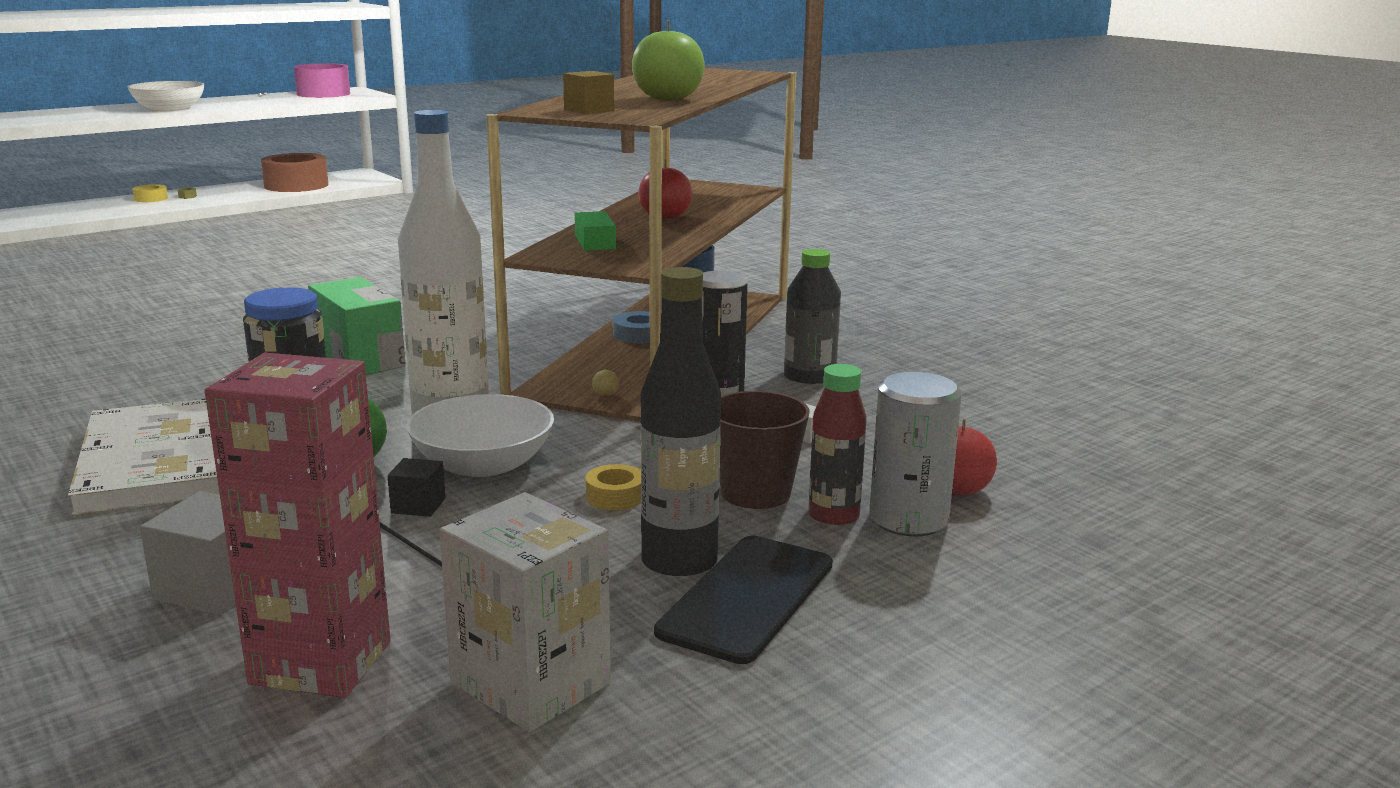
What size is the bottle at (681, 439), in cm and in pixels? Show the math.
Physical span ≈ 23.6 cm
Endpoints: (681, 267), (681, 575)
Apparent span = 575 - 267 = 308 px
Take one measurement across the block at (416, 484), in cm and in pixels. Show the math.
Physical span ≈ 4.7 cm
Endpoints: (416, 459), (416, 515)
Apparent span = 515 - 459 = 56 px
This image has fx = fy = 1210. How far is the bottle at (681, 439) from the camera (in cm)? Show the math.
Distance = focal length * physical span / apparent span = 1210 * 23.6 / 308 = 92.7 cm
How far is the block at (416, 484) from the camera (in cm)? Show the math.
Distance = focal length * physical span / apparent span = 1210 * 4.7 / 56 = 101.6 cm
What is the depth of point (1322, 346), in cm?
144.8
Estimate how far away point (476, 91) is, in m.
3.43
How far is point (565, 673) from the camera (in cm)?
75.2
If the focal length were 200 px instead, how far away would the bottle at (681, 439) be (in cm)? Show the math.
Distance = focal length * physical span / apparent span = 200 * 23.6 / 308 = 15.3 cm
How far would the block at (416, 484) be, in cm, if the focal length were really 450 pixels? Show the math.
Distance = focal length * physical span / apparent span = 450 * 4.7 / 56 = 37.8 cm
